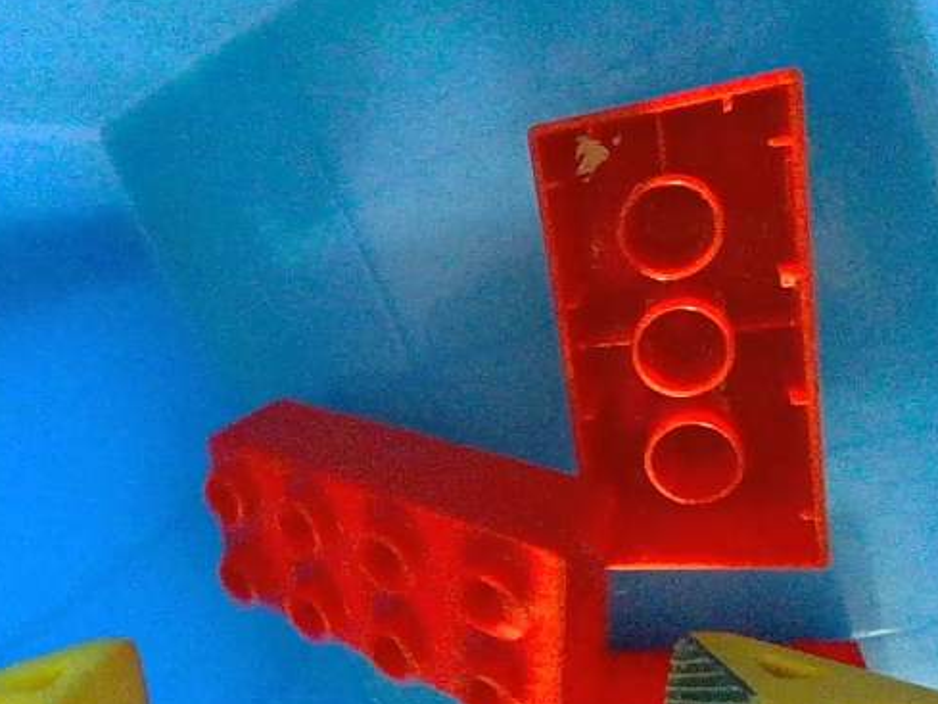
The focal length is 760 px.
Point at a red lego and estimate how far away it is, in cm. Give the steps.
Location: (676, 219)
Opposite edges: (664, 99), (698, 566)
Apparent size = √((698 − 664)² + (566 − 99)²) = 468 px
Physical size ≈ 6.4 cm
Distance from the camera = focal length × physical size / apparent size = 760 × 6.4 / 468 = 10.4 cm
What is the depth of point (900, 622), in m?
0.122
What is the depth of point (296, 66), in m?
0.131
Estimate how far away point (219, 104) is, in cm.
13.8
